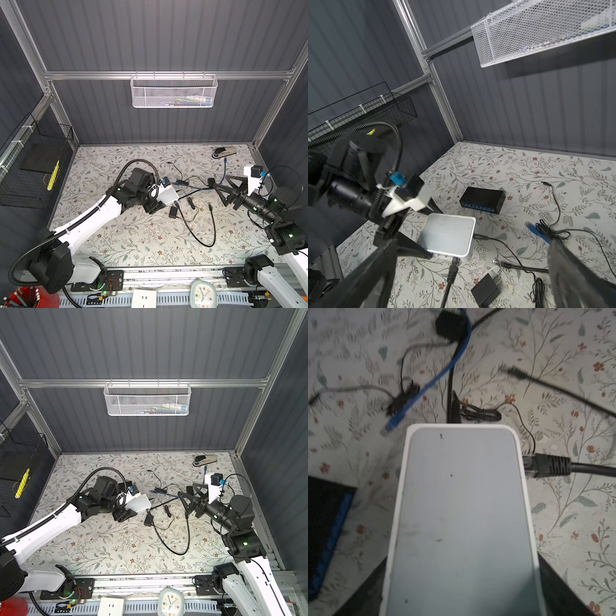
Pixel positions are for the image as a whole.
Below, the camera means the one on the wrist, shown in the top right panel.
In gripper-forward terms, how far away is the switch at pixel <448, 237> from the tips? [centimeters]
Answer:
Roughly 15.6 centimeters.
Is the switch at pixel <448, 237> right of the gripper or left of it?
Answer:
Left.
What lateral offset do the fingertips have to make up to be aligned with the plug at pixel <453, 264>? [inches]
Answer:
1.2 inches to the left.
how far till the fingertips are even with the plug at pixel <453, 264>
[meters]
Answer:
Roughly 0.119 meters.
